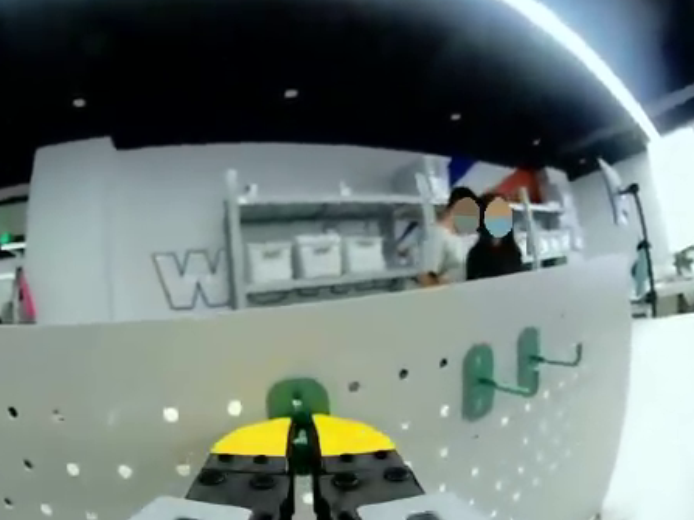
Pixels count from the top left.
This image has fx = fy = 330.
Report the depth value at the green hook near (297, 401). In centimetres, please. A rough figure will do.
12 centimetres
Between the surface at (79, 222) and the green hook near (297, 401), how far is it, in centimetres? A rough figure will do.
282 centimetres
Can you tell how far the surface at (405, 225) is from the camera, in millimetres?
3252 millimetres
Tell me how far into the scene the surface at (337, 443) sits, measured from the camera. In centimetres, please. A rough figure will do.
8 centimetres
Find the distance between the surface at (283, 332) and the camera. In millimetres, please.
129 millimetres
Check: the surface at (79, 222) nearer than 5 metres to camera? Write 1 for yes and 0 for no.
1
